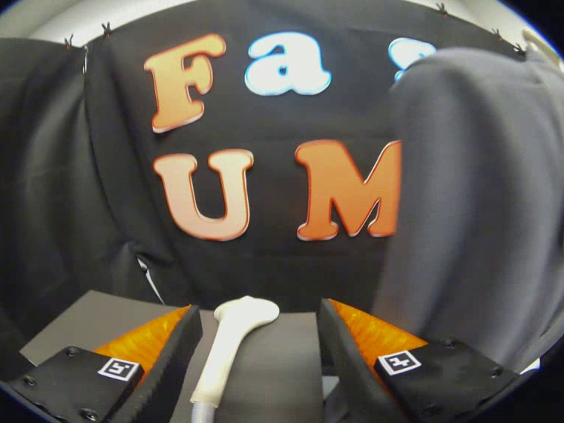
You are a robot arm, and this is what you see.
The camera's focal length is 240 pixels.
How far back from the lens is the spot at x=67, y=109, in centimetres? Reply in plain English.
The depth of the spot at x=67, y=109 is 55.9 cm.
What's the camera depth reading for the spot at x=112, y=314, in centimetres? Reply in plain English.
Along the camera's viewing axis, the spot at x=112, y=314 is 37.6 cm out.
Is it the spot at x=195, y=190 or the spot at x=351, y=100 that's closer to the camera? Reply in plain English.
For the spot at x=195, y=190 versus the spot at x=351, y=100, closer to the camera is the spot at x=351, y=100.
